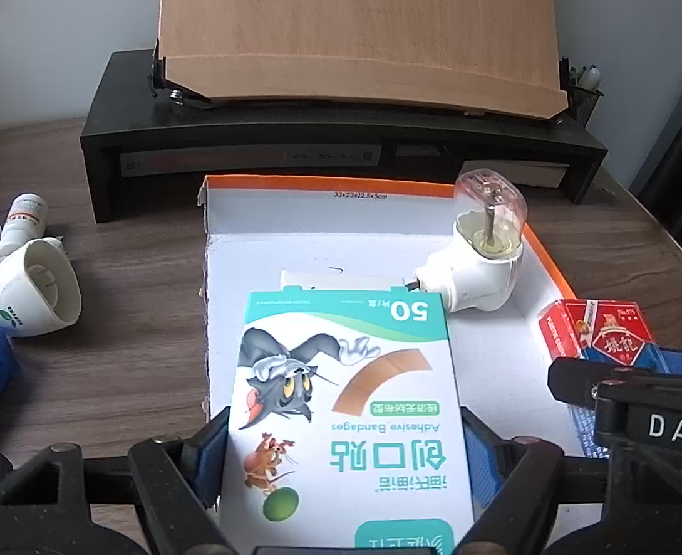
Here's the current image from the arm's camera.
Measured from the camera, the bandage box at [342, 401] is 5 inches away.
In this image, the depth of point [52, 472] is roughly 3 inches.
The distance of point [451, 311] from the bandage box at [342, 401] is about 7 inches.
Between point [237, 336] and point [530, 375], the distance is 7 inches.
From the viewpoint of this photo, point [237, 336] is 10 inches away.
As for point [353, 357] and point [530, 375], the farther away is point [530, 375].
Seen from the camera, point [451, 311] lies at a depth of 11 inches.
